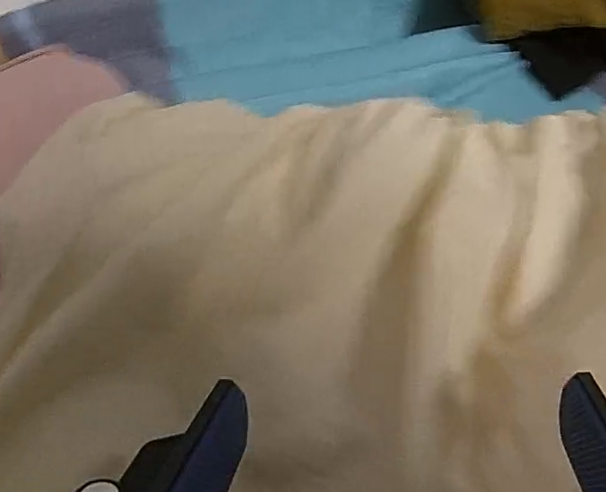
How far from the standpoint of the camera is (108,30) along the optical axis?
0.323 meters

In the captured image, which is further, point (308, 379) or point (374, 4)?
point (374, 4)

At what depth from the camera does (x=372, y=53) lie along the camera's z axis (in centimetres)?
32.6

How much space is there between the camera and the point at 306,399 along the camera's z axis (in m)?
0.123

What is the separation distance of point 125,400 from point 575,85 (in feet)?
1.010

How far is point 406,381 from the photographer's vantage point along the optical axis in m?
0.126

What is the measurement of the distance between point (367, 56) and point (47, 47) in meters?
0.206

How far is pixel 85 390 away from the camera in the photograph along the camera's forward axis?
0.119 meters

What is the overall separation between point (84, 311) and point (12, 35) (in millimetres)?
267

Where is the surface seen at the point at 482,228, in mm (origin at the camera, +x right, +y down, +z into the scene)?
(53, -5, 159)

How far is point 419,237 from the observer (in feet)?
0.496

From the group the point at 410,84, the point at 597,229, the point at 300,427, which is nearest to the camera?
the point at 300,427

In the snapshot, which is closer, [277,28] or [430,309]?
[430,309]

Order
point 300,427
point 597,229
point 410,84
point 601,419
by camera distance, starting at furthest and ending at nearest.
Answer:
point 410,84, point 597,229, point 300,427, point 601,419

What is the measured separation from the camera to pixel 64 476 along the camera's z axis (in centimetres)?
10.4

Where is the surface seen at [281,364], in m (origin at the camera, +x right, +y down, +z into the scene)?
(-0.005, 0.027, 0.128)

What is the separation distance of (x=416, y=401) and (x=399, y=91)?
21.7cm

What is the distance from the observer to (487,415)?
122 mm

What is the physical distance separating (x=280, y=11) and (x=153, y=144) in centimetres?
23.2

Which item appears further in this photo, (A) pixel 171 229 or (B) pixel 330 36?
(B) pixel 330 36

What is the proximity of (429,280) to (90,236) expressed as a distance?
91 mm

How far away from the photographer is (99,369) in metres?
0.122

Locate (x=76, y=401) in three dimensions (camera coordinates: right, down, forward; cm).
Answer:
(-5.3, 3.5, 11.7)
